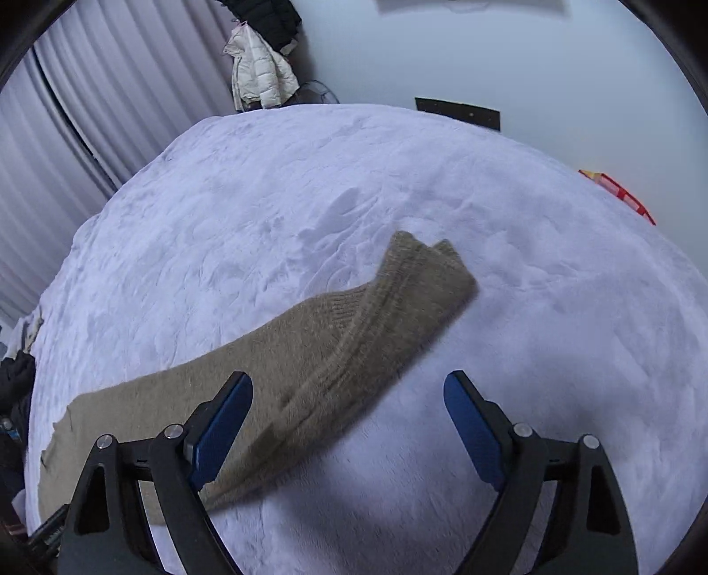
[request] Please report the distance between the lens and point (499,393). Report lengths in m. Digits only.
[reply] 0.095
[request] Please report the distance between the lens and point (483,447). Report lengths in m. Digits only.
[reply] 0.066
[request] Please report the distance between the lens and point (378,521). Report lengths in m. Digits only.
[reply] 0.086
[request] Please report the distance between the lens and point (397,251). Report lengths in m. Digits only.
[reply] 0.144
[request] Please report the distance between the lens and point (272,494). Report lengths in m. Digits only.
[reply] 0.106
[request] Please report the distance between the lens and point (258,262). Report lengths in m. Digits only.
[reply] 0.190
